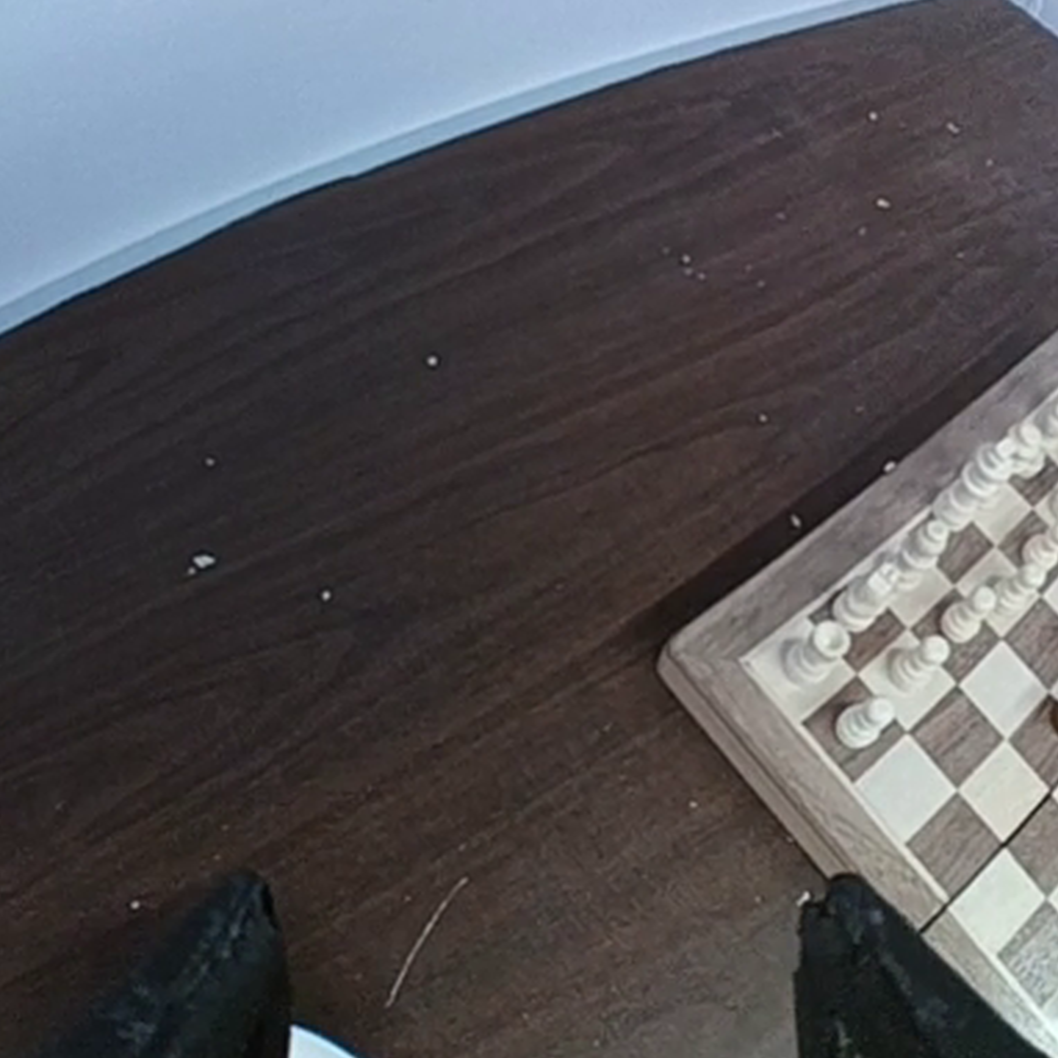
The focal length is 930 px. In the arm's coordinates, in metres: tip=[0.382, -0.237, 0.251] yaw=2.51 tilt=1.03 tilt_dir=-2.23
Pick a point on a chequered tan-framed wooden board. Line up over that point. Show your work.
Chequered tan-framed wooden board: at (1053, 871)
Spot straight below the gripper: (513, 980)
Gap right in the image ≈ 0.201 m
Gap up in the image ≈ 0.023 m
Image right, in the arm's axes = (cos(yaw), sin(yaw)) = (cos(2.51), sin(2.51)) = (-0.807, 0.590)
Image up, in the arm's axes = (-sin(yaw), cos(yaw)) = (-0.590, -0.807)
Move = gap right × image right + gap up × image up = 0.201 × (-0.807, 0.590) + 0.023 × (-0.590, -0.807) = (-0.176, 0.100) m
Goal = tip + move = (0.382, -0.237) + (-0.176, 0.100) = (0.206, -0.137) m
Distance to move = √((-0.176)² + 0.100²) = 0.202 m
Lined up to begin with (within 0.02 m)? 0.202 ≥ 0.02, so no
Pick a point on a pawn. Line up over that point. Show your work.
Pawn: at (912, 663)
Spot straight below the gripper: (513, 980)
Gap right in the image ≈ 0.144 m
Gap up in the image ≈ 0.106 m
Image right, in the arm's axes = (cos(yaw), sin(yaw)) = (cos(2.51), sin(2.51)) = (-0.807, 0.590)
Image up, in the arm's axes = (-sin(yaw), cos(yaw)) = (-0.590, -0.807)
Move = gap right × image right + gap up × image up = 0.144 × (-0.807, 0.590) + 0.106 × (-0.590, -0.807) = (-0.179, -0.001) m
Goal = tip + move = (0.382, -0.237) + (-0.179, -0.001) = (0.203, -0.238) m
Distance to move = √((-0.179)² + (-0.001)²) = 0.179 m
Lined up to begin with (within 0.02 m)? 0.179 ≥ 0.02, so no
